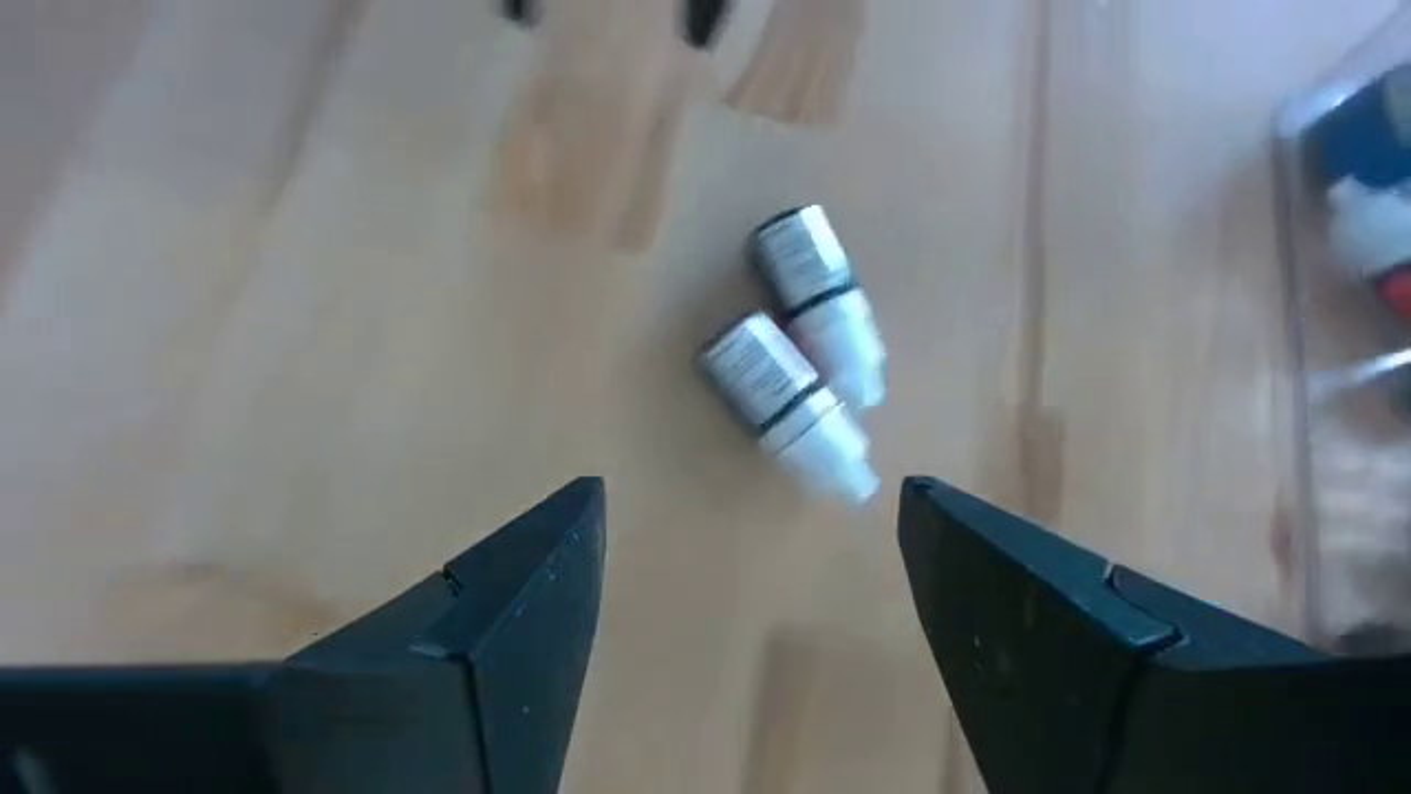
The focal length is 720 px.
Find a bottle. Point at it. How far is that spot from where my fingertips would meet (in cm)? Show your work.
Where the fingertips would meet: pixel (773, 518), depth ≈ 10.9 cm
Bottle: pixel (761, 373), depth ≈ 15.6 cm
Ahead = object depth - fingertip depth = 15.6 - 10.9 = 4.7 cm
Right of the fingertips ≈ 0.2 cm
Down from the fingertips ≈ -2.3 cm
Total distance = √(ahead² + right² + down²) = √(4.7² + 0.2² + (-2.3)²) = 5.2 cm
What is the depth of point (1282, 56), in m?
0.224
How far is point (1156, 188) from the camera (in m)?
0.203
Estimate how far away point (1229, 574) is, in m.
0.176
